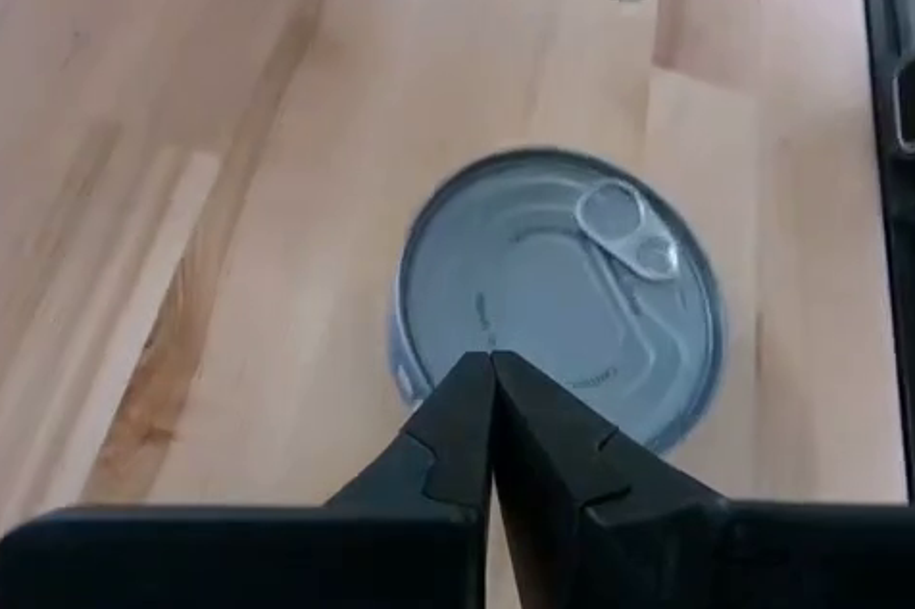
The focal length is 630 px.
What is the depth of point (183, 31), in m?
0.204
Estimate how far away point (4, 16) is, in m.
0.193
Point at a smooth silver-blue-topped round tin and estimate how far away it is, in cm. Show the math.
Position in the image: (556, 271)
Opposite edges: (403, 261), (724, 323)
Span in the image = √((724 − 403)² + (323 − 261)²) = 327 px
True span ≈ 8.6 cm
Distance = focal length × true span ÷ span in the image = 630 × 8.6 ÷ 327 = 16.6 cm
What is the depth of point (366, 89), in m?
0.208
